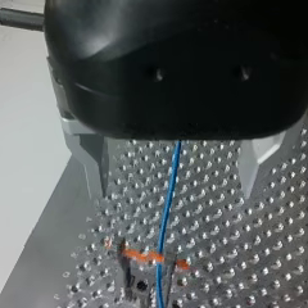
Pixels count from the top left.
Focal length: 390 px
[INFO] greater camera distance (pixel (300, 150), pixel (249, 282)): pixel (300, 150)
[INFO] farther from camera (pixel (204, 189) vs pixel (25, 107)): pixel (25, 107)
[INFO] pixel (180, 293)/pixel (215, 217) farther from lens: pixel (215, 217)
